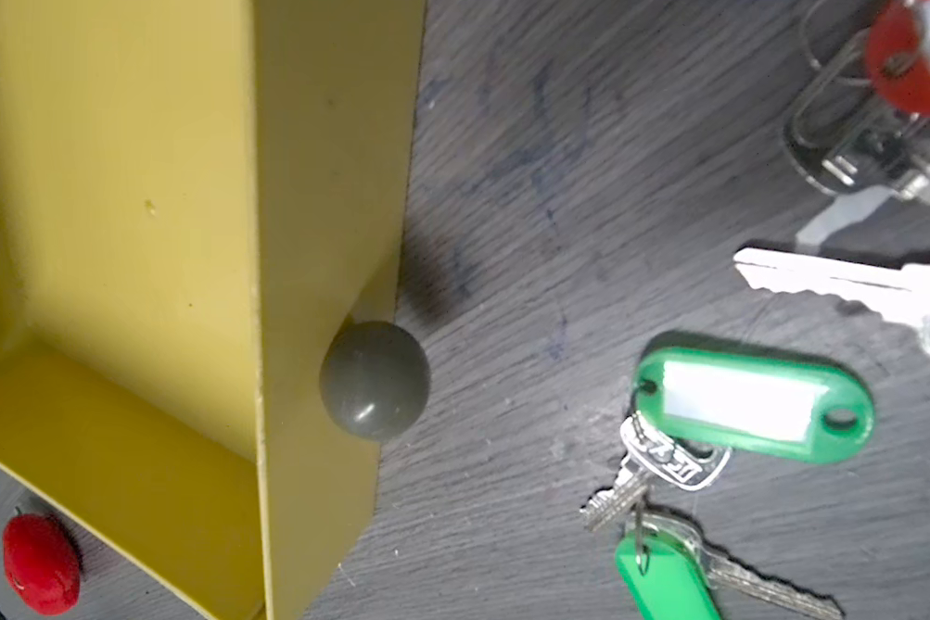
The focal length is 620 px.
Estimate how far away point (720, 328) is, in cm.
13.9
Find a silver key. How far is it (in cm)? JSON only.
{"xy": [728, 575], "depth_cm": 16.6}
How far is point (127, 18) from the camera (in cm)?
18.4
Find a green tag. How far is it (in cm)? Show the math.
Location: (765, 405)
Endpoints: (748, 450), (762, 356)
Size in pixels = √((762 − 748)² + (450 − 356)²) = 95 px
Real size ≈ 2.2 cm
Depth = focal length × real size ÷ size in pixels = 620 × 2.2 ÷ 95 = 14.4 cm
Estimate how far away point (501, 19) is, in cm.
13.4
